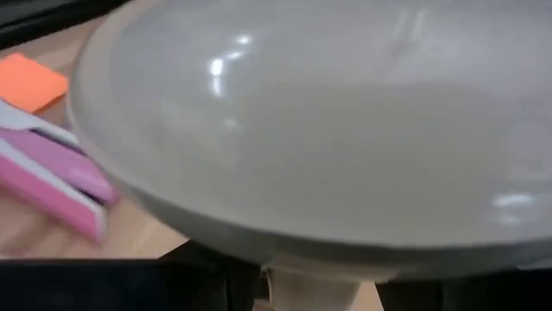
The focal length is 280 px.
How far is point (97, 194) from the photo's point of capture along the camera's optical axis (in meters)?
0.266

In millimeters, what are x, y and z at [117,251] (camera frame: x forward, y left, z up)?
(243, 136, -83)

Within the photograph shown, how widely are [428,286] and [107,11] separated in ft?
1.704

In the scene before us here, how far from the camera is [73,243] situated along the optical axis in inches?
9.23

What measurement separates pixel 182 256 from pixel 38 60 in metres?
0.394

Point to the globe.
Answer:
(259, 234)

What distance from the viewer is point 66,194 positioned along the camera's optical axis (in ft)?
0.835

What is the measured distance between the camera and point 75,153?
10.97 inches

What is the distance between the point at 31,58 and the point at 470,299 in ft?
1.455

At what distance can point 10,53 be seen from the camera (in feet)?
1.056

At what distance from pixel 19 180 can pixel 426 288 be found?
31.9 cm

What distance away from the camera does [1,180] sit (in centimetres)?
24.5

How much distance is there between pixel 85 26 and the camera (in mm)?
391

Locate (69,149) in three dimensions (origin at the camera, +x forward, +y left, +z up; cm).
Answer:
(28.1, 20.5, 0.6)

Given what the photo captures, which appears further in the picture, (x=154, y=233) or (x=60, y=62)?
(x=60, y=62)

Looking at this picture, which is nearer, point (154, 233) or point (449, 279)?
point (449, 279)

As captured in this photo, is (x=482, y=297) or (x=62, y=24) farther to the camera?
(x=62, y=24)

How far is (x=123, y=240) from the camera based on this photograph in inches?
9.85
